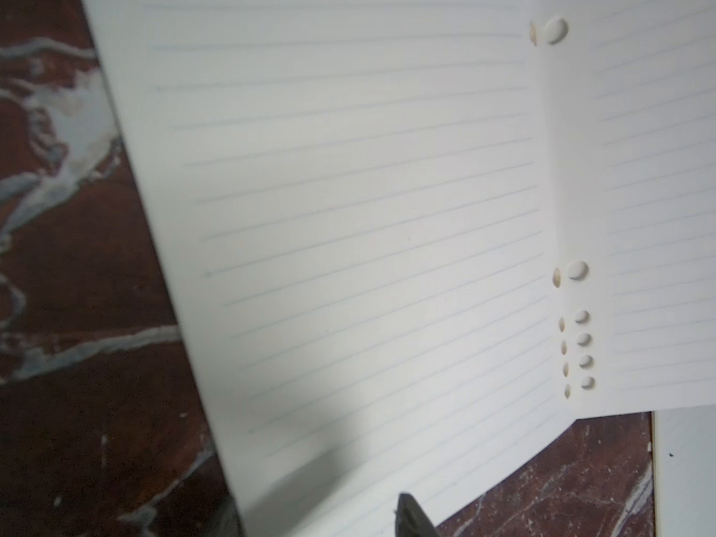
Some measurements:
If a perception system reported the notebook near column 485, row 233's side relative to the gripper in the camera view with left and right swapped by a bug, which side would it report, right or left?
left
In the camera image, the page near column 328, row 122 is absent from which side of the notebook: left or right?
right
